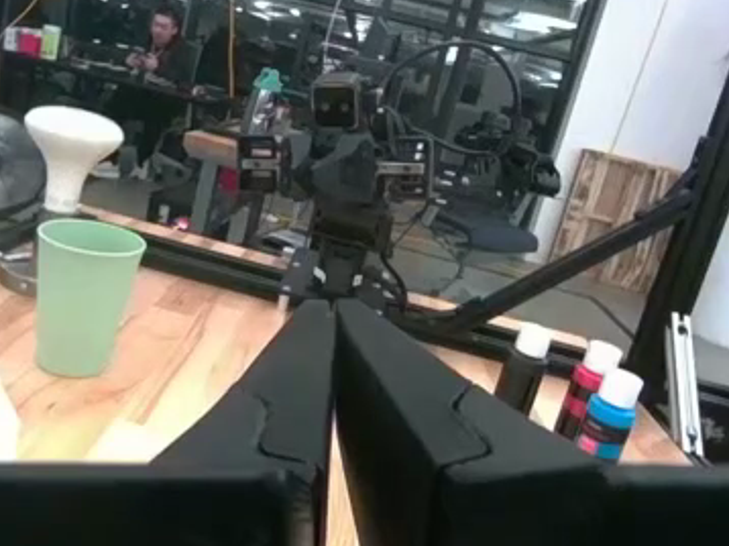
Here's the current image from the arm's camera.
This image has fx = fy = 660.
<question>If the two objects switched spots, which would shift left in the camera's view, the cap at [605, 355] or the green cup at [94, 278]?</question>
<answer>the cap</answer>
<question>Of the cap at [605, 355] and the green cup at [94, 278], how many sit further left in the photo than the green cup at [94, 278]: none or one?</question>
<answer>none</answer>
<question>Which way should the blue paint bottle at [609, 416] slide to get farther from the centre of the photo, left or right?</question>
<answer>right</answer>
